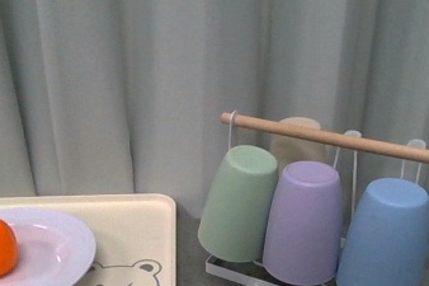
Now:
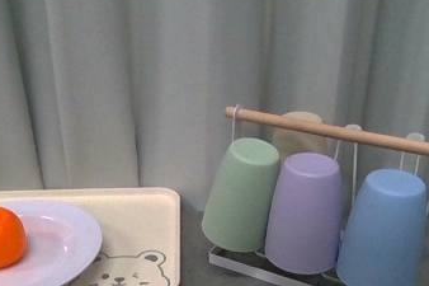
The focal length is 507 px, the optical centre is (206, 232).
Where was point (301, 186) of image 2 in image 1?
[300, 196]
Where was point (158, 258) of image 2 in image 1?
[153, 268]
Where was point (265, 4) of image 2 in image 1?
[262, 7]
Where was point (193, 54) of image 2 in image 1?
[189, 58]
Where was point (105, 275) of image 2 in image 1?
[99, 285]
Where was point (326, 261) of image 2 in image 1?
[326, 272]
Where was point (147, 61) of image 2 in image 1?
[142, 66]
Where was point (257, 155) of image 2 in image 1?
[254, 164]
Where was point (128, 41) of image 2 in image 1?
[122, 45]
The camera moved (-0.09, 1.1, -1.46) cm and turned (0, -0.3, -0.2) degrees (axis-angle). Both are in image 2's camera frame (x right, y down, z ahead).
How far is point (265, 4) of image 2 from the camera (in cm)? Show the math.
Same point in image 1: (262, 7)
Lens distortion: small
Corrected for the turn = (262, 7) rotated by (0, 0.3, 0.2) degrees = (265, 7)
Shift in y = 7 - 4 = 3 px, too small to triangulate
Depth by eye ~ 63.0 cm
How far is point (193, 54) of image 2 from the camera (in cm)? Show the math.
Same point in image 1: (189, 58)
Lens distortion: small
Corrected for the turn = (189, 58) rotated by (0, 0.3, 0.2) degrees = (192, 58)
Shift in y = 58 - 54 = 4 px, too small to triangulate
Depth by eye ~ 63.8 cm
